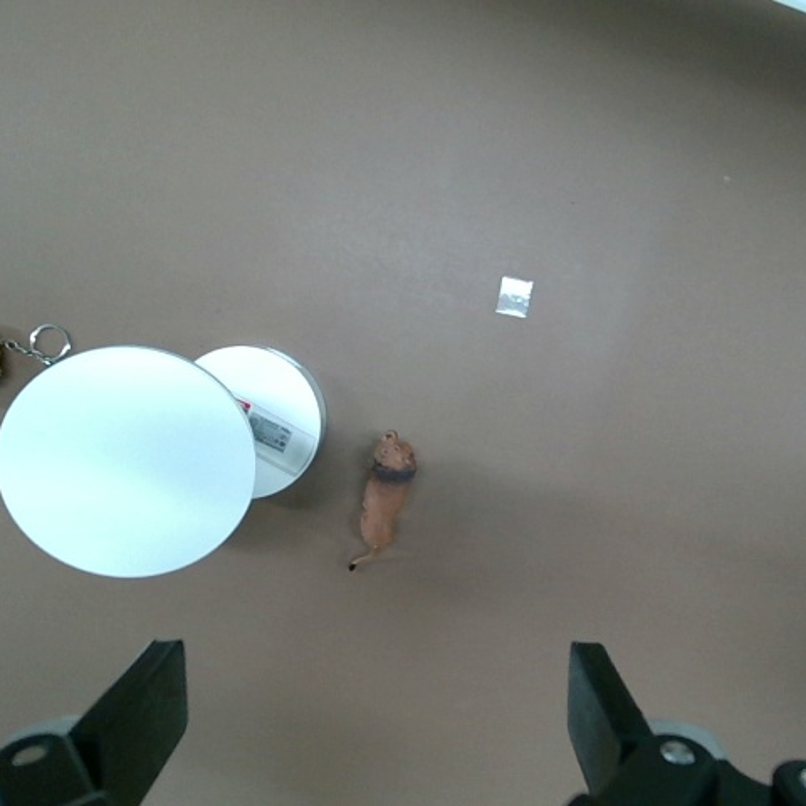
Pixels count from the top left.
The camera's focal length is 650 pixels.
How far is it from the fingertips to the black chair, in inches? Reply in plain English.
I can't spot any black chair.
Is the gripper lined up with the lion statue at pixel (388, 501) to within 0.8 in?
No
